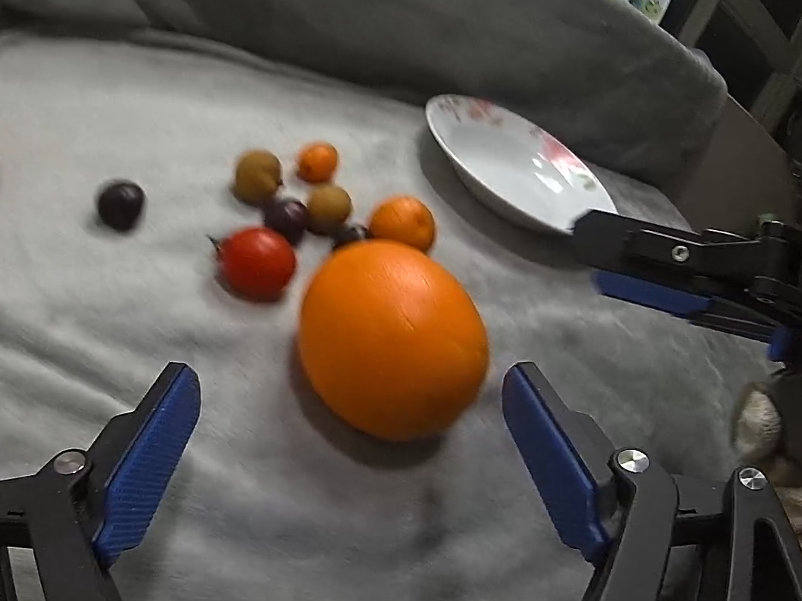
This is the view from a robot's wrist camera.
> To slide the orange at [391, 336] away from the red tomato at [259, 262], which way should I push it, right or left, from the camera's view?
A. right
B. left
A. right
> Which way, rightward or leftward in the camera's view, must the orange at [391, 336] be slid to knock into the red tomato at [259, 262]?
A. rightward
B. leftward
B. leftward
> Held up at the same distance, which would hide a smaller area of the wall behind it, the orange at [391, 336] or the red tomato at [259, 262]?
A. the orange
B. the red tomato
B. the red tomato
